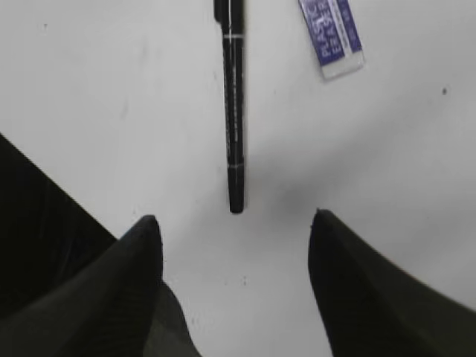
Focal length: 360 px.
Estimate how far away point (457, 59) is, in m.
0.166
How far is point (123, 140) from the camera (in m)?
0.201
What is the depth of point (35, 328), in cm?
6.2
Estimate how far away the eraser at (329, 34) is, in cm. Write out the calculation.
Physical size: about 2.0 cm
Opposite edges: (311, 41), (355, 26)
Size in the image = sqrt((355 - 311)^2 + (41 - 26)^2) = 46 px
Depth = focal length * physical size / size in the image = 360 * 2.0 / 46 = 15.7 cm
